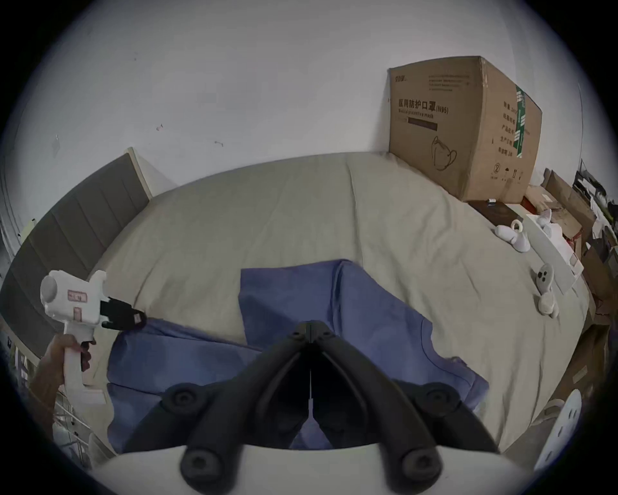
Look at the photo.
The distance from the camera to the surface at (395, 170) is 63.8 cm.
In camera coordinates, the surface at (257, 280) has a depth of 30.2 cm.
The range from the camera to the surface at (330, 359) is 7.2 cm.
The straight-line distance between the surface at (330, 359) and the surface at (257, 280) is 25.0 cm.
